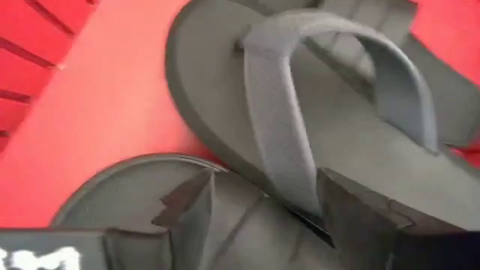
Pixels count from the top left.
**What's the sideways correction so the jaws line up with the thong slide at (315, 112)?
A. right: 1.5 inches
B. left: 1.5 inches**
A

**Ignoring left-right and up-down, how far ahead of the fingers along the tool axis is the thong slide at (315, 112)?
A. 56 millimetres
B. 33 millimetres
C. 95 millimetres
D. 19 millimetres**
A

